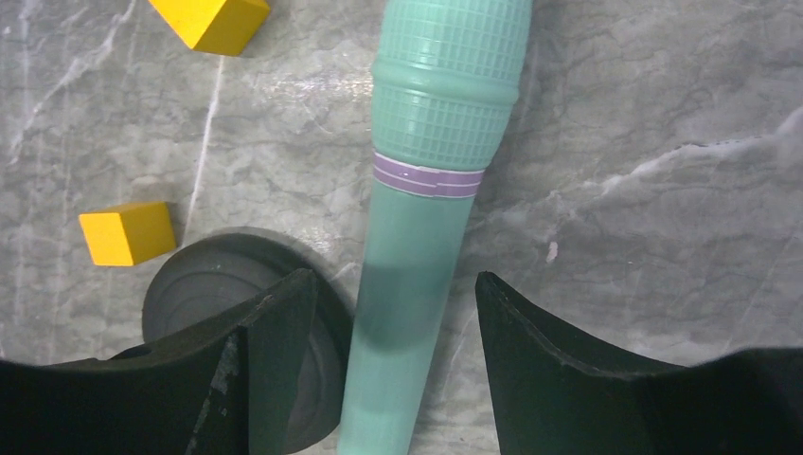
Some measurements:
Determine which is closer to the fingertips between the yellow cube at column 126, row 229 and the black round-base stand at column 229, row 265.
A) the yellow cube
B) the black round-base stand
B
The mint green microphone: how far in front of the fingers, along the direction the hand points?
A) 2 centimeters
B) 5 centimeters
A
